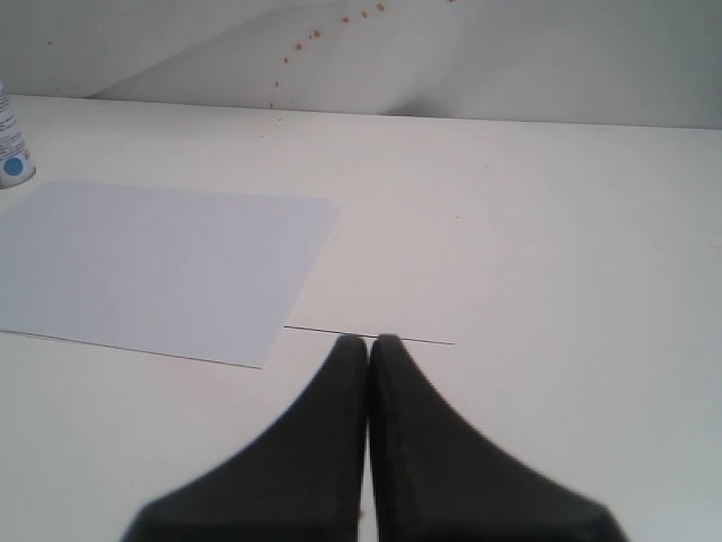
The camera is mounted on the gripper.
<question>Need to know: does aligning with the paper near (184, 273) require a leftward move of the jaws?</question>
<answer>yep</answer>
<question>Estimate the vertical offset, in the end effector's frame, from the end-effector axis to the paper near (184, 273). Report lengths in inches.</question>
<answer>Go 3.8 inches down.</answer>
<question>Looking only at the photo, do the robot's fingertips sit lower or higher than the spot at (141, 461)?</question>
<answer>The robot's fingertips are higher in the photo.</answer>
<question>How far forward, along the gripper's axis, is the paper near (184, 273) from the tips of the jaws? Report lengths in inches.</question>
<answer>Roughly 11.8 inches ahead of the tips.</answer>
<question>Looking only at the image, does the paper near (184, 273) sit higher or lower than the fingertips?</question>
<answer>The paper near (184, 273) is higher in the image.</answer>
